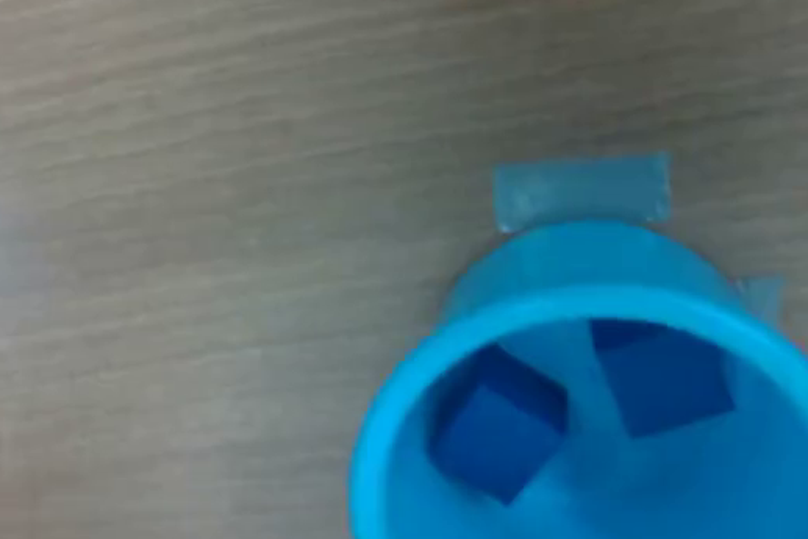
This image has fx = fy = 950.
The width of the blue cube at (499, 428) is 3 cm.
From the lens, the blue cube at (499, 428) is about 24 cm away.
